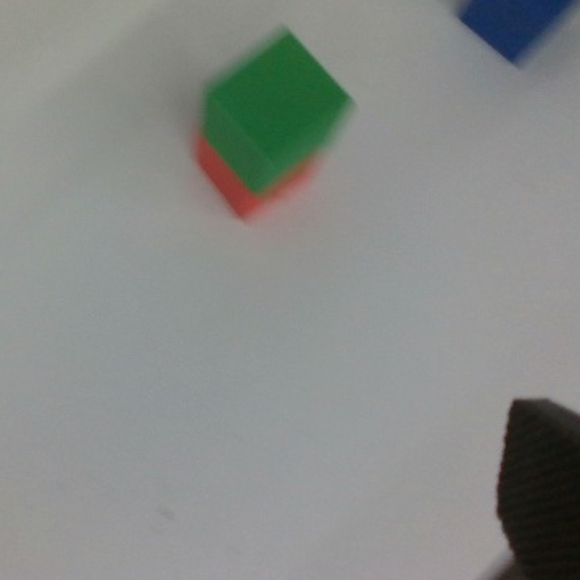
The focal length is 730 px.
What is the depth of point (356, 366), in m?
0.417
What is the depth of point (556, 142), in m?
0.452
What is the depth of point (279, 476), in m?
0.402
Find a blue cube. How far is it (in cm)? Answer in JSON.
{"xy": [511, 23], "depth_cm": 44.0}
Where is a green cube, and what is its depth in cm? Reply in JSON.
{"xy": [277, 103], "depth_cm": 34.7}
